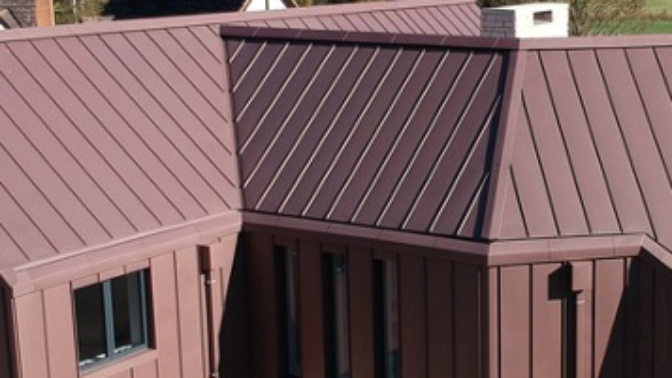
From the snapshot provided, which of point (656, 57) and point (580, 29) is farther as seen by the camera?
point (580, 29)

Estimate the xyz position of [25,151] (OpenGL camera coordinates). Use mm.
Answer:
(-3394, 403, -15221)

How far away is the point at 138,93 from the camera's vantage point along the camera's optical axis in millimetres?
17167

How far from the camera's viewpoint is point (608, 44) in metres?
16.1

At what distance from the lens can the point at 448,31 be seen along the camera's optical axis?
76.3 feet

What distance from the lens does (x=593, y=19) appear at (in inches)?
2020

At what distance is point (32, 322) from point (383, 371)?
407 centimetres

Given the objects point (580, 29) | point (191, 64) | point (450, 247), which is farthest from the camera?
point (580, 29)

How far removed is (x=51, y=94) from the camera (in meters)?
16.3

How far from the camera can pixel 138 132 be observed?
16.5 meters

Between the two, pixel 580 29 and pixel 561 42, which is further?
pixel 580 29

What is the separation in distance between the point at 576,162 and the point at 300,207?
3286 millimetres

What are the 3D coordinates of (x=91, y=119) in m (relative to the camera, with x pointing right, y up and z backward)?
(-2.87, 0.81, -16.29)

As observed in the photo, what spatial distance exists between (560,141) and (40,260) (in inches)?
230

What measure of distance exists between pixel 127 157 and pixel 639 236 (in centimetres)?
597

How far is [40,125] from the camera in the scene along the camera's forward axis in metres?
15.7

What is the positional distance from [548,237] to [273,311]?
359cm

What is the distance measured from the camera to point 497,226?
1448 centimetres

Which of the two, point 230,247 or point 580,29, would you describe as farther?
point 580,29

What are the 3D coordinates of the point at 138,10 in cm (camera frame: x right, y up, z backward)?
(-645, 585, -4558)

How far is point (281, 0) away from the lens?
46.0 meters

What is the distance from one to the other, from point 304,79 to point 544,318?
4.94 metres

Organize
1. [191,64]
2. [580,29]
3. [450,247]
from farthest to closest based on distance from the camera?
[580,29], [191,64], [450,247]
